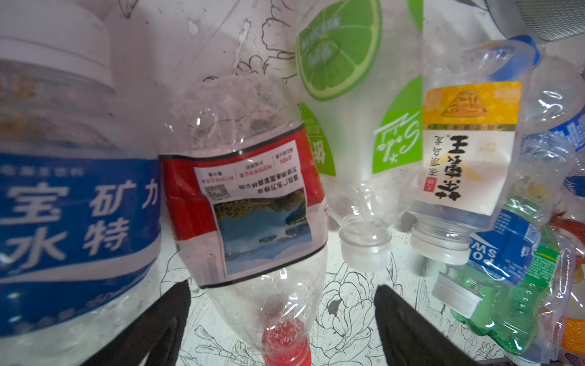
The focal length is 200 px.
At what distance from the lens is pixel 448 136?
0.501 feet

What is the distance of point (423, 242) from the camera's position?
0.170m

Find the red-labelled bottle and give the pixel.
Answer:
(250,202)

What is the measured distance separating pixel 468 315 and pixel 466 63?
0.195 m

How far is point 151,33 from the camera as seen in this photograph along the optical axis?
0.353ft

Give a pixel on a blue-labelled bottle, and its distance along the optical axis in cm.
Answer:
(76, 206), 5.8 cm

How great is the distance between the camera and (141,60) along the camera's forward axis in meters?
0.108

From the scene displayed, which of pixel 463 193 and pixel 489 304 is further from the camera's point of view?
pixel 489 304

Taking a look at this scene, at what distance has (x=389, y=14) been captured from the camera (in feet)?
0.291

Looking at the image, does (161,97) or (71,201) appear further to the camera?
(161,97)

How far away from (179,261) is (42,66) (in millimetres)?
106

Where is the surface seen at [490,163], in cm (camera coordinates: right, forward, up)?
(14.4, 14.1, 1.0)

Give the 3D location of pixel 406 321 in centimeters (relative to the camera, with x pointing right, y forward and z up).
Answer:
(4.6, 7.5, -4.9)

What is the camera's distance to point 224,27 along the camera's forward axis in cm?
11.9

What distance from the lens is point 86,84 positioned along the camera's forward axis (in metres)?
0.070

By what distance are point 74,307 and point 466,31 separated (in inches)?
12.42

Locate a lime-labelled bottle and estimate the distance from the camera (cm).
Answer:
[349, 127], 9.2 cm

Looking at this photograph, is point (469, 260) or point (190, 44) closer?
point (190, 44)

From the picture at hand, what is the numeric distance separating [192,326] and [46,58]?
0.151 m

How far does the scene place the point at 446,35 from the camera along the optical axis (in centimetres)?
18.4
